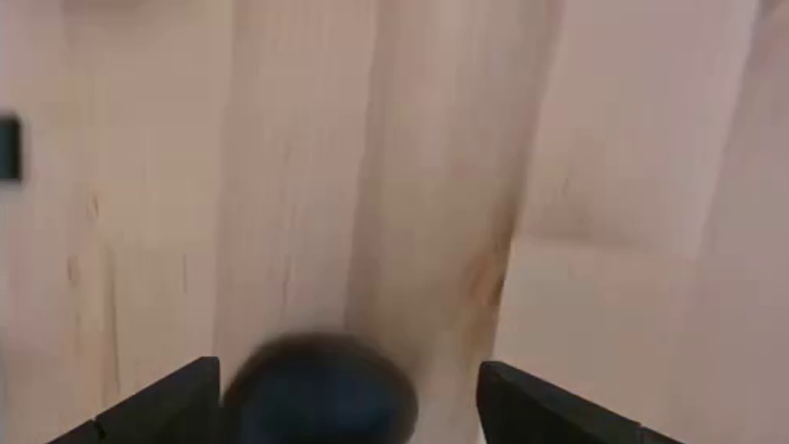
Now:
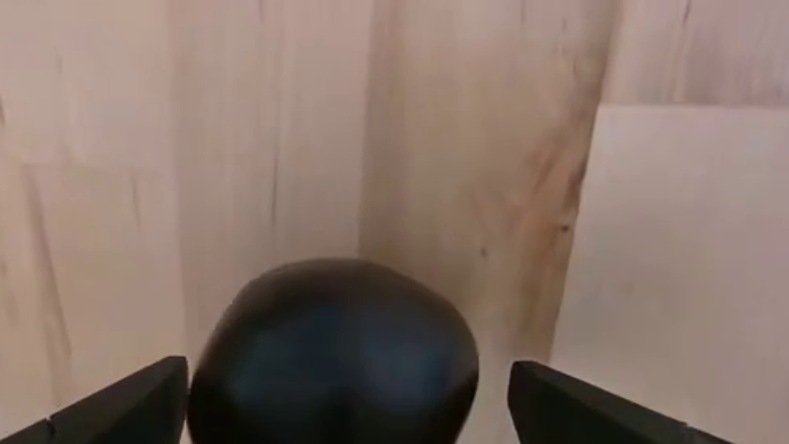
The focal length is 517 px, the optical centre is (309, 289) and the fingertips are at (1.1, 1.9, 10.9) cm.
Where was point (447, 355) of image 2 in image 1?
[396, 406]
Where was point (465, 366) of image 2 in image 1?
[407, 415]
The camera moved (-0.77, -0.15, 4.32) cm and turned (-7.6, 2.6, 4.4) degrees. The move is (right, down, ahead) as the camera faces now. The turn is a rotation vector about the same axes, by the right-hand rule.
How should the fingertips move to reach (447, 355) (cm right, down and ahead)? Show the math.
In image 1: (396, 406)
Lens distortion: small
Without the rotation = (396, 406) rotated by (7.6, -2.6, -4.4) degrees = (376, 329)
Disparity in x = 376 - 447 = -71 px
Pixels from centre = 376 - 309 = 67 px
Depth = (focal length * move right - pixels from centre * move ahead) / disparity = (517 * (-0.77) - 67 * 4.32) / (-71) = (-398.09 - 289.44) / (-71) = -687.53 / (-71) = 9.7 cm
Right of the camera = (x - centre x) * depth / focal length = (447 - 309) * 9.7 / 517 = 2.6 cm
Down from the camera = (y - centre y) * depth / focal length = (355 - 289) * 9.7 / 517 = 1.2 cm
From the fingertips = (right, down, depth) - fingertips = (2.6, 1.2, 9.7) - (1.1, 1.9, 10.9) = (1.5, -0.7, -1.2) cm
Would the fingertips close on that exact spot? yes
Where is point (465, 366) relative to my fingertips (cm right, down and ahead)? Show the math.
In image 1: (407, 415)
Lens distortion: small
Without the rotation = (407, 415) rotated by (7.6, -2.6, -4.4) degrees = (387, 337)
Disparity in x = 387 - 465 = -78 px
Pixels from centre = 387 - 309 = 78 px
Depth = (focal length * move right - pixels from centre * move ahead) / disparity = (517 * (-0.77) - 78 * 4.32) / (-78) = (-398.09 - 336.96) / (-78) = -735.05 / (-78) = 9.4 cm
Right of the camera = (x - centre x) * depth / focal length = (465 - 309) * 9.4 / 517 = 2.8 cm
Down from the camera = (y - centre y) * depth / focal length = (366 - 289) * 9.4 / 517 = 1.4 cm
From the fingertips = (right, down, depth) - fingertips = (2.8, 1.4, 9.4) - (1.1, 1.9, 10.9) = (1.7, -0.5, -1.5) cm
Would the fingertips close on that exact spot? yes
